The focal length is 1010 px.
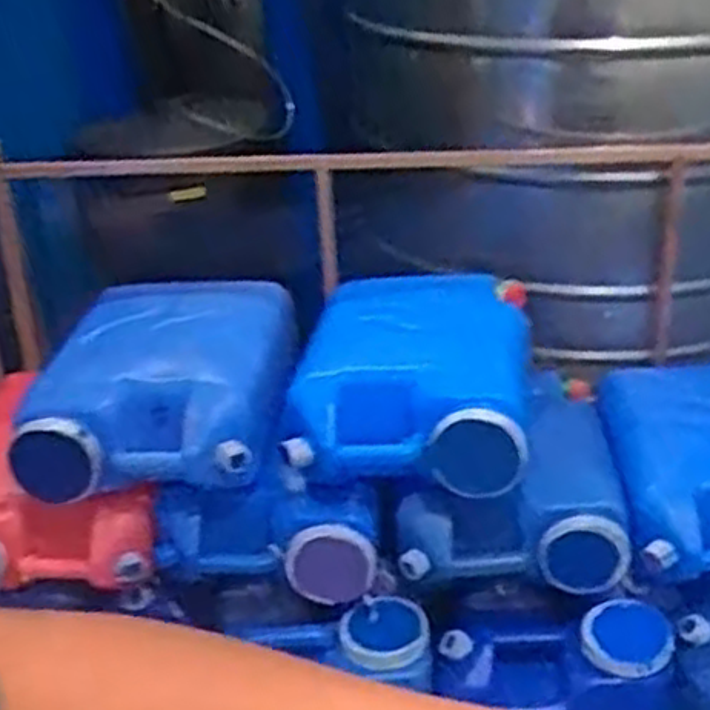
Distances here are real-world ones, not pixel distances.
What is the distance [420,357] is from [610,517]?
345mm

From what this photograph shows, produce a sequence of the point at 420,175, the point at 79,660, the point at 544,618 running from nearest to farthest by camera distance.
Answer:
the point at 79,660, the point at 544,618, the point at 420,175

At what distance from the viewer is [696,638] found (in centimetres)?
137.6

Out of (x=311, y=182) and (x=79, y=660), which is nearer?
(x=79, y=660)

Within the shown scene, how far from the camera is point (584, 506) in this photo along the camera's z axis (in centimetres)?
136.1

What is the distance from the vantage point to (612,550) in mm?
1356

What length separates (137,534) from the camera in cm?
143.5

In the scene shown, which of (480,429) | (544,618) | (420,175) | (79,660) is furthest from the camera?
(420,175)

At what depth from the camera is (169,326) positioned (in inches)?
60.70

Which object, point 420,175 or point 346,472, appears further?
point 420,175

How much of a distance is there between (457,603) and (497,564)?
0.091m

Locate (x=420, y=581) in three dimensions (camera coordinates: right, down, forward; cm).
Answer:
(9.2, 31.9, 141.1)

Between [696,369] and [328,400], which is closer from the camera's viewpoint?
[328,400]

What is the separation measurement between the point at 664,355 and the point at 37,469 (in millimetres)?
1028

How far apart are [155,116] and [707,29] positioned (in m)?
1.253

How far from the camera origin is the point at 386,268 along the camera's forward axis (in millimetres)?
1751

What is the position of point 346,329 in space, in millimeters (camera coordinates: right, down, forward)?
(-11, -35, 1409)

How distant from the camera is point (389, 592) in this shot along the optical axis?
143.2 cm

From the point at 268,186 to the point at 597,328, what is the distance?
2.024 feet

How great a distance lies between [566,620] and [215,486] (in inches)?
20.77

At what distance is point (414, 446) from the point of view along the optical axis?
1.329 metres

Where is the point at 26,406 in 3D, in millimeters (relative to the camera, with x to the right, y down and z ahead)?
(-445, 70, 1393)

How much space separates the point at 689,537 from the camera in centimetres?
134.5
